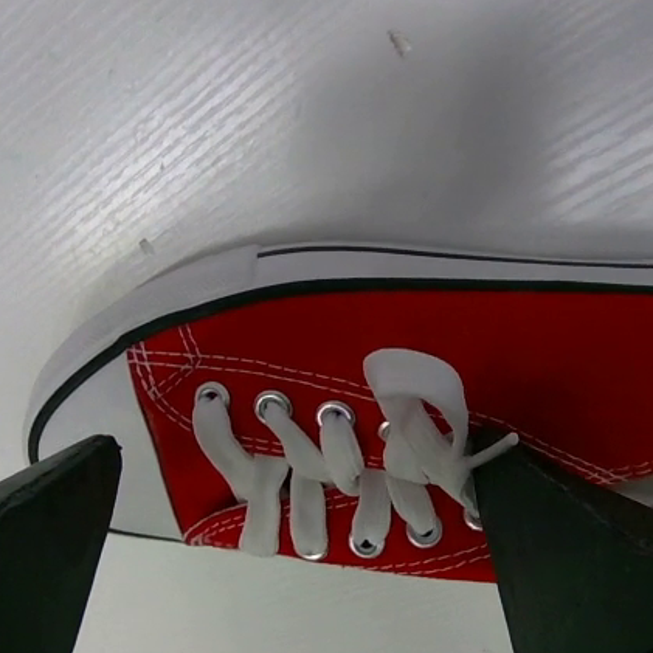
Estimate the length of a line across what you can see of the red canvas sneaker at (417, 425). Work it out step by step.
Actual span ≈ 8.6 cm
Edges: (414, 575), (422, 251)
Apparent span = sqrt((422 - 414)^2 + (575 - 251)^2) = 324 px
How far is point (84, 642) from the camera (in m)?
0.302
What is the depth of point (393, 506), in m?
0.155
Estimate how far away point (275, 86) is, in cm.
15.4
